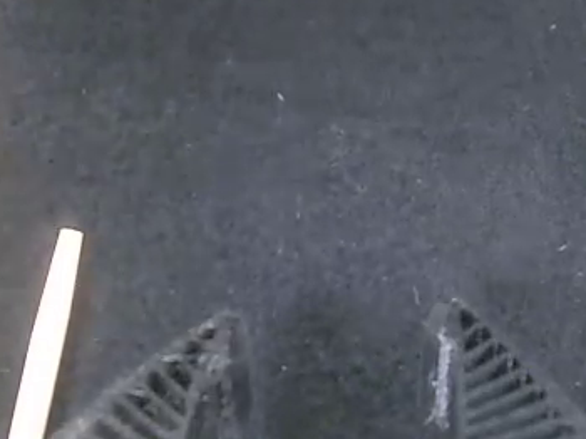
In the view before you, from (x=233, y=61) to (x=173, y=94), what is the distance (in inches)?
0.53

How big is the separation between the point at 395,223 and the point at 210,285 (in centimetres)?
3.8

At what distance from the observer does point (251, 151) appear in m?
0.148

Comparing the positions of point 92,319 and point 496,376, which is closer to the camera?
point 496,376

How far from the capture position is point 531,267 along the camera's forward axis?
14.8 cm

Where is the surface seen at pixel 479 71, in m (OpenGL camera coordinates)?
(0.038, 0.030, -0.153)

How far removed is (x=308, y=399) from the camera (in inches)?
5.56

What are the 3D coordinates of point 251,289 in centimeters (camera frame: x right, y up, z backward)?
(-0.8, -1.3, -14.4)

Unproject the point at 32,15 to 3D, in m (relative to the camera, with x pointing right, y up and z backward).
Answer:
(-0.049, 0.039, -0.149)

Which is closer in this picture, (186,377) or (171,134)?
(186,377)

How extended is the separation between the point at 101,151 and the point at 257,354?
48 millimetres

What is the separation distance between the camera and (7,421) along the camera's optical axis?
0.451ft

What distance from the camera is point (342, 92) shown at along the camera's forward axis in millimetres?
151

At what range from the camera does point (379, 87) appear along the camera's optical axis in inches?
5.96

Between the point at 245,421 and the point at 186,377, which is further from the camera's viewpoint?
the point at 245,421

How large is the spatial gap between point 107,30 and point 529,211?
0.090 meters

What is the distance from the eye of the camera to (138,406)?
103 mm

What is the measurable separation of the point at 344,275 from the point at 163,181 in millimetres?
39

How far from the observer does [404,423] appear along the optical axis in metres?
0.142

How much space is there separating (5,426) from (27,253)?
31mm

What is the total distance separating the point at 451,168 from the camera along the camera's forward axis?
150 millimetres
